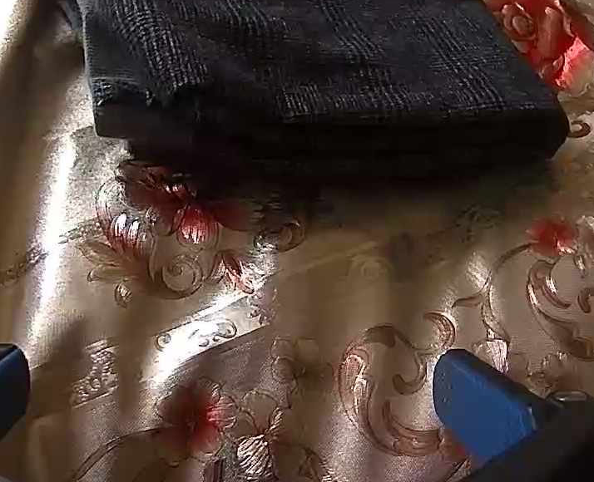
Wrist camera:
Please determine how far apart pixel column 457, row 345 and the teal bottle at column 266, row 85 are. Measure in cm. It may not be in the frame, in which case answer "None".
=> None
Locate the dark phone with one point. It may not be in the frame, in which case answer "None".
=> None
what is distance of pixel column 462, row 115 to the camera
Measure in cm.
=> 26.0
